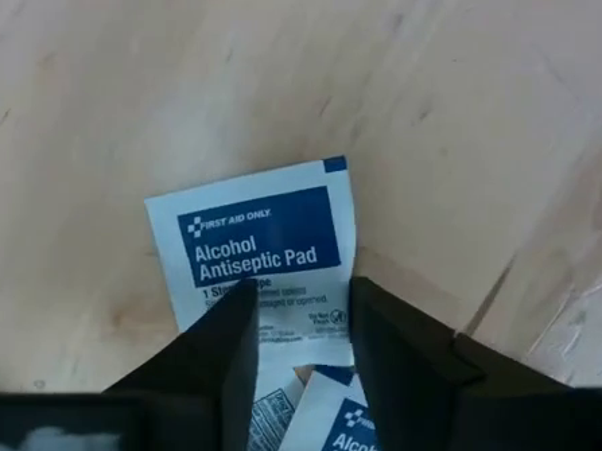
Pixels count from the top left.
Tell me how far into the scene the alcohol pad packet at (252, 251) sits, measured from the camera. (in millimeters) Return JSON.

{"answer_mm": 94}

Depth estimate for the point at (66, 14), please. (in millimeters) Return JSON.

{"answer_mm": 85}

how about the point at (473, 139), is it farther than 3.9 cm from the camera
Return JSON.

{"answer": true}

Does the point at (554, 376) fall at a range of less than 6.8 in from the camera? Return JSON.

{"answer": true}

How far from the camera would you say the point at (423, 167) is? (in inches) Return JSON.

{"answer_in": 3.6}

